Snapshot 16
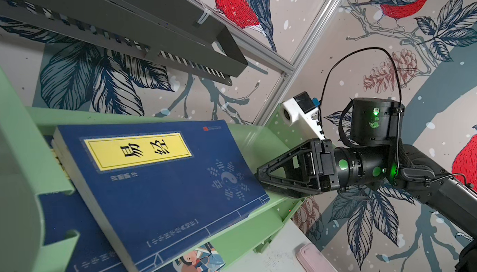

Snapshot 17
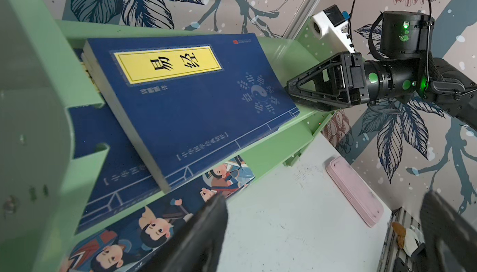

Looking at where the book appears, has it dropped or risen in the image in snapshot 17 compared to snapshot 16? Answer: Risen.
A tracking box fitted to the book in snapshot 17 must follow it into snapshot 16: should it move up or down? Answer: Down.
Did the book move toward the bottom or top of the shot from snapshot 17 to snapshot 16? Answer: Bottom.
